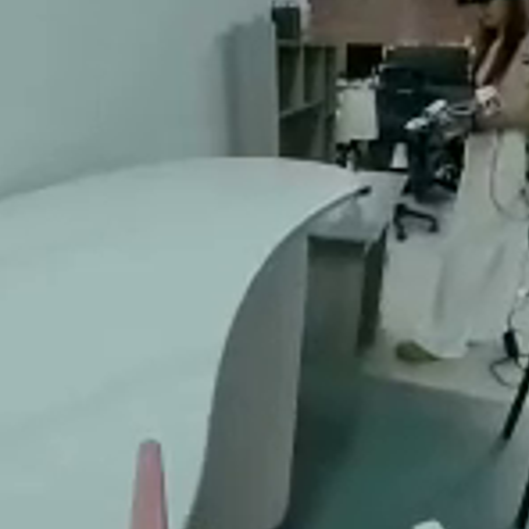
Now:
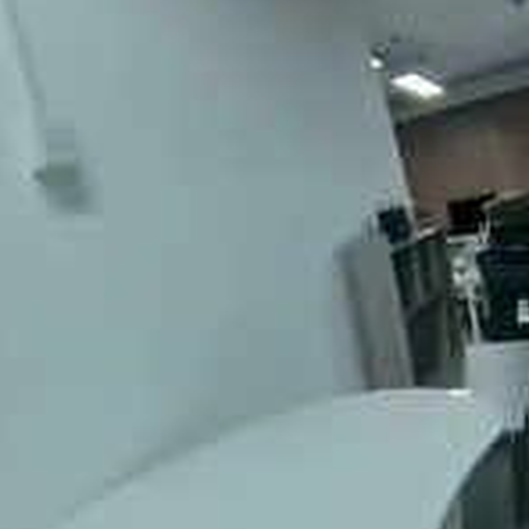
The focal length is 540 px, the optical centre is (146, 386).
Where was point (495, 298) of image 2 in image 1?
[374, 139]
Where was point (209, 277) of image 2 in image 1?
[78, 18]
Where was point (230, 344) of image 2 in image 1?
[93, 96]
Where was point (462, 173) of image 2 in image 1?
[367, 18]
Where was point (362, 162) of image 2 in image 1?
out of view
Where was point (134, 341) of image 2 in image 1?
out of view
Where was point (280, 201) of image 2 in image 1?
out of view
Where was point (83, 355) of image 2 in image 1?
out of view
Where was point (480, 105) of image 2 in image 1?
out of view
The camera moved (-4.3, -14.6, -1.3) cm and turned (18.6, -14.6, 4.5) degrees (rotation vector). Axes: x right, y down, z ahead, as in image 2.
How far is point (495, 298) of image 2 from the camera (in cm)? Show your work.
Match in image 1: (374, 139)
Lens distortion: too large to triangulate
Depth ≈ 321.8 cm
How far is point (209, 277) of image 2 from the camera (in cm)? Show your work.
Match in image 1: (78, 18)
Lens distortion: too large to triangulate
Depth ≈ 114.5 cm
